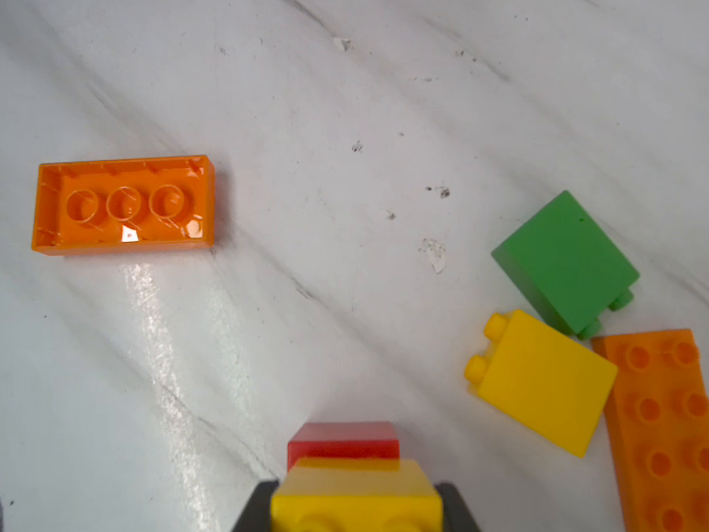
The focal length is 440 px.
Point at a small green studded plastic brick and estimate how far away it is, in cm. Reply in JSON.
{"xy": [559, 258], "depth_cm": 15.5}
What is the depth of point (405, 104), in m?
0.184
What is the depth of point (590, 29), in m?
0.191
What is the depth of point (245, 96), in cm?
18.6
